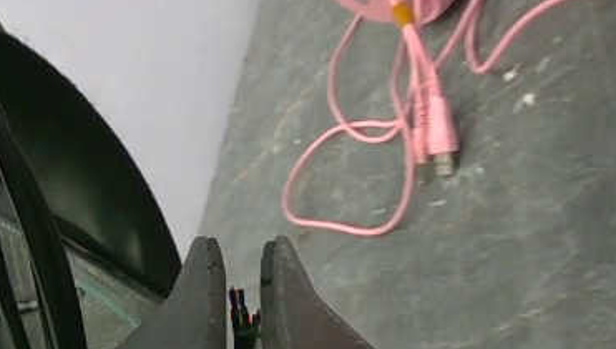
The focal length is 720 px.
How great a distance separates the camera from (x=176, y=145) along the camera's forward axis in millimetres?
887

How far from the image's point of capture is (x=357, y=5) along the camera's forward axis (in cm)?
44.8

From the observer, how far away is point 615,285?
0.271 metres

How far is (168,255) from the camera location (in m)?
0.221

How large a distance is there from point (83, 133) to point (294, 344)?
0.143 m

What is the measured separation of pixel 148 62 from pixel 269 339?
83.8cm

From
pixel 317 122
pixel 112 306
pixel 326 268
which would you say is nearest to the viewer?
pixel 112 306

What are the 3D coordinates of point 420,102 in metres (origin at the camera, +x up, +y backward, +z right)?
(0.040, -0.401, 0.061)

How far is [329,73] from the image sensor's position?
59.4cm

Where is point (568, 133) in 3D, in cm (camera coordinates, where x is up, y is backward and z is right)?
(1.8, -32.0, 11.2)

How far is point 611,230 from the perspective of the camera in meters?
0.280

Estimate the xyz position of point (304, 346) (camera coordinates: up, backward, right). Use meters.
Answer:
(-0.021, -0.088, -0.001)

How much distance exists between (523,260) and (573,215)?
30 millimetres

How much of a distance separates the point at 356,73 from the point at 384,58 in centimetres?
4.3

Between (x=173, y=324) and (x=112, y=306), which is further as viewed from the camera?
(x=112, y=306)

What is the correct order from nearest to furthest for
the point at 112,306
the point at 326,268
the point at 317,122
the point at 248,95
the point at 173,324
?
the point at 173,324 < the point at 112,306 < the point at 326,268 < the point at 317,122 < the point at 248,95

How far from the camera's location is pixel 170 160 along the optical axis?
879mm

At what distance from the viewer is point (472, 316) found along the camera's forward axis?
13.23 inches

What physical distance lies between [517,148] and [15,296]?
0.776 ft

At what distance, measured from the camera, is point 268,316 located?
0.327ft

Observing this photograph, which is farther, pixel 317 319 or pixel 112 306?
pixel 112 306

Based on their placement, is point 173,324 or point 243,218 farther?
point 243,218

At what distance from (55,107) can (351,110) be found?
347 millimetres
